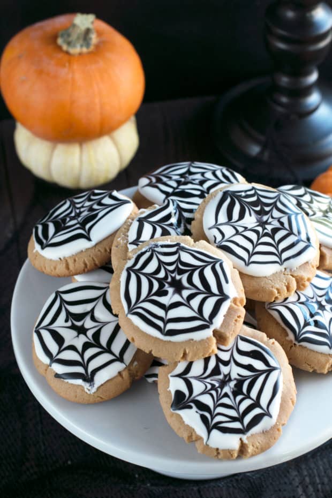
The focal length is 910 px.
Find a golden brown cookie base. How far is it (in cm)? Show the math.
Location: (251, 440)
Opposite edges: (172, 427), (295, 390)
Size in pixels = √((295 - 172)² + (427 - 390)²) = 128 px
True size ≈ 6.6 cm
Depth = focal length · true size / size in pixels = 910 · 6.6 / 128 = 46.9 cm
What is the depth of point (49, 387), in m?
0.49
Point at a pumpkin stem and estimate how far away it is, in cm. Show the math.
Location: (78, 35)
Opposite edges: (66, 51), (94, 14)
Size in pixels = √((94 - 66)² + (51 - 14)²) = 46 px
True size ≈ 3.5 cm
Depth = focal length · true size / size in pixels = 910 · 3.5 / 46 = 69.2 cm
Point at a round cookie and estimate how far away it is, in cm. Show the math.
Location: (231, 397)
Opposite edges: (167, 421), (292, 374)
Size in pixels = √((292 - 167)² + (421 - 374)²) = 134 px
True size ≈ 6.8 cm
Depth = focal length · true size / size in pixels = 910 · 6.8 / 134 = 46.2 cm
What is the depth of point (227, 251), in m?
0.48
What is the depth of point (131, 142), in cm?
74.9
